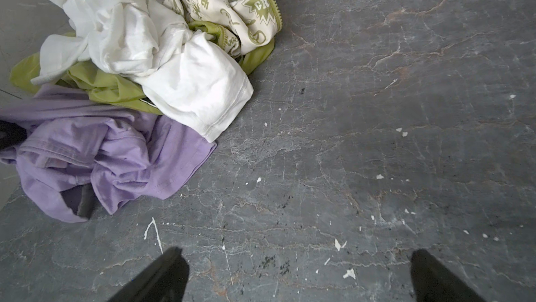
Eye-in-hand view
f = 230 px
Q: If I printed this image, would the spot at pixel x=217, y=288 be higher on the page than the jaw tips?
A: No
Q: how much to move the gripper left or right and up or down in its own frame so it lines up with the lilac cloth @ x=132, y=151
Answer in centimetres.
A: 21.3 centimetres left and 7.6 centimetres down
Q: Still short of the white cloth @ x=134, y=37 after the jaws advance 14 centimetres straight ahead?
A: Yes
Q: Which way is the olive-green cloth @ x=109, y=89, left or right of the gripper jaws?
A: Left
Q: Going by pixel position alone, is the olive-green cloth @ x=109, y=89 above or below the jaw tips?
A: Above
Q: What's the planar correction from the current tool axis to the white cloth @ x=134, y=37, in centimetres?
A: 18.0 centimetres left and 5.3 centimetres up
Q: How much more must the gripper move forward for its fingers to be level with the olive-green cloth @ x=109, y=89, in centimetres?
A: Around 20.7 centimetres
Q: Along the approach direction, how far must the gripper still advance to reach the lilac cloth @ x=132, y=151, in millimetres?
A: Around 194 millimetres
